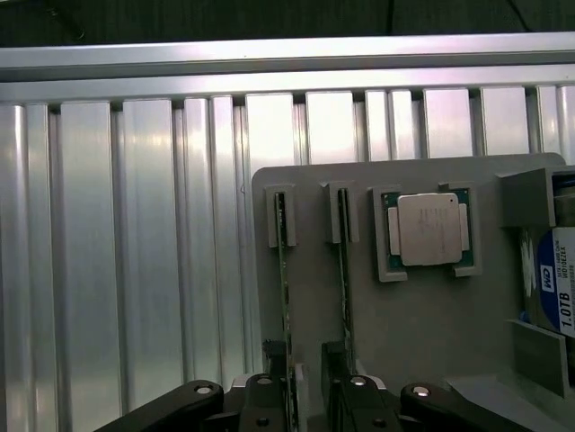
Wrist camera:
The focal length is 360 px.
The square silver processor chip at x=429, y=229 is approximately 0.037 m in width.
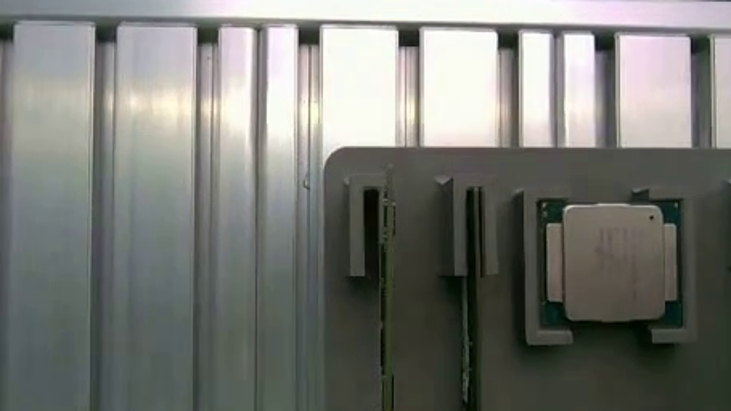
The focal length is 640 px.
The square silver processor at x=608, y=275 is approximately 0.044 m in width.
